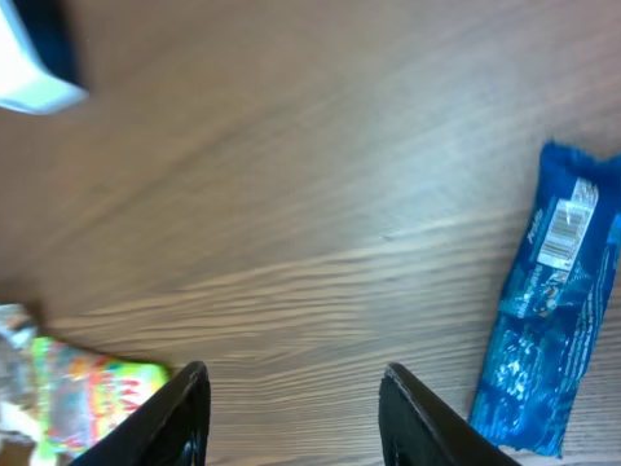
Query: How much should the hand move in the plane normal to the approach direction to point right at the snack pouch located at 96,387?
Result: left by 8 in, down by 10 in
